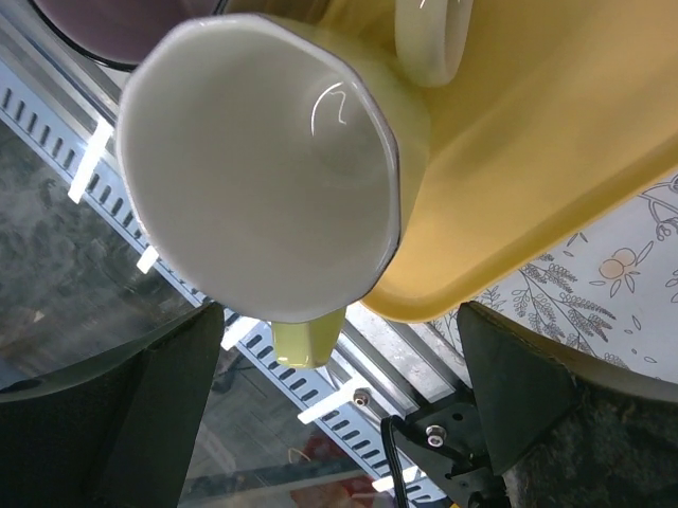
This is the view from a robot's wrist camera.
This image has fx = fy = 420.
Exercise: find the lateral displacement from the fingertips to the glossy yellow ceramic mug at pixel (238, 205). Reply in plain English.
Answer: The sideways correction needed to align the end effector with the glossy yellow ceramic mug at pixel (238, 205) is 3.5 centimetres left.
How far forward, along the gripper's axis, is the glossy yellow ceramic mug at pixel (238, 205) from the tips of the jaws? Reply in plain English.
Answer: Measured along the approach axis, the fingertips are short of the glossy yellow ceramic mug at pixel (238, 205) by 2.3 centimetres.
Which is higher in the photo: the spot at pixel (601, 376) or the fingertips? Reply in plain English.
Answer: In the photo, the fingertips appear higher than the spot at pixel (601, 376).
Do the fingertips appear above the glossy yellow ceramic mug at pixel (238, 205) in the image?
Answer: No.
